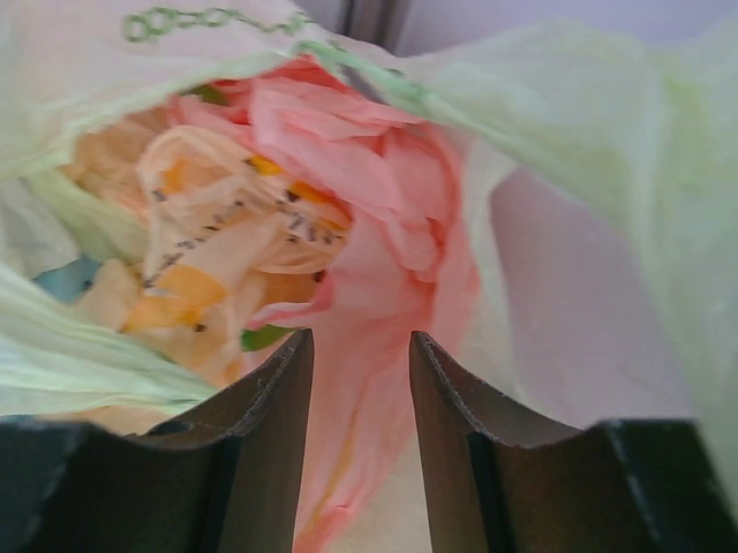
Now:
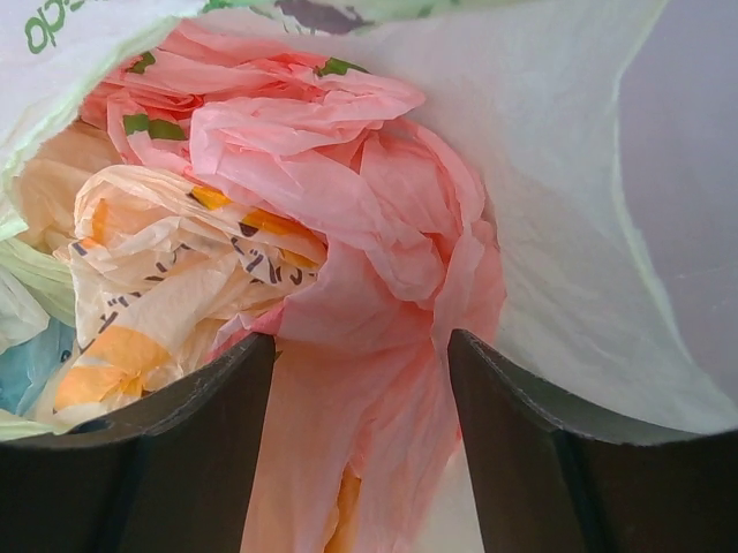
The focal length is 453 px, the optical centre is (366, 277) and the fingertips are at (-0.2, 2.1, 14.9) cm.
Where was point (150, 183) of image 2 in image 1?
[216, 146]
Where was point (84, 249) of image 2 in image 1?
[164, 195]
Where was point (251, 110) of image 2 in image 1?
[299, 93]
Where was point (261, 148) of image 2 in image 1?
[312, 129]
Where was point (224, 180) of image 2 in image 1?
[279, 152]
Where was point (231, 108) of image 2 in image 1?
[285, 91]
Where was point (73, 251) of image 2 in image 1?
[151, 196]
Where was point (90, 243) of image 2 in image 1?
[170, 191]
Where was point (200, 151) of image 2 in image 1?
[264, 125]
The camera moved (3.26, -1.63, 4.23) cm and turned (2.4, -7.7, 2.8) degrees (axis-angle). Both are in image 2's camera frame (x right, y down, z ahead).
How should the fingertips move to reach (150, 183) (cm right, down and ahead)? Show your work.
Same point in image 1: (216, 146)
Lens distortion: small
With the camera's turn undone = (216, 146) rotated by (-2.4, 7.7, -2.8) degrees = (277, 176)
Shift in x = 277 − 150 = 127 px
Pixels from centre = 277 − 366 = -89 px
Depth = (focal length × move right − pixels from centre × move ahead) / shift = (453 × 3.26 − (-89) × 4.23) / 127 = (1476.78 − (-376.47)) / 127 = 1853.25 / 127 = 14.6 cm
Right of the camera = (x − centre x) × depth / focal length = (150 − 366) × 14.6 / 453 = -7.0 cm
Down from the camera = (y − centre y) × depth / focal length = (183 − 277) × 14.6 / 453 = -3.0 cm
Offset = (right, down, depth) − fingertips = (-7.0, -3.0, 14.6) − (-0.2, 2.1, 14.9) = (-6.8, -5.1, -0.3) cm
Between the fingers? no
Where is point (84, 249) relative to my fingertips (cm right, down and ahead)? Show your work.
Same point in image 1: (164, 195)
Lens distortion: small
With the camera's turn undone = (164, 195) rotated by (-2.4, 7.7, -2.8) degrees = (231, 226)
Shift in x = 231 − 84 = 147 px
Pixels from centre = 231 − 366 = -135 px
Depth = (focal length × move right − pixels from centre × move ahead) / shift = (453 × 3.26 − (-135) × 4.23) / 147 = (1476.78 − (-571.05)) / 147 = 2047.83 / 147 = 13.9 cm
Right of the camera ≈ -8.8 cm
Down from the camera ≈ -0.9 cm
Offset = (right, down, depth) − fingertips = (-8.8, -0.9, 13.9) − (-0.2, 2.1, 14.9) = (-8.6, -3.0, -1.0) cm
Between the fingers? no
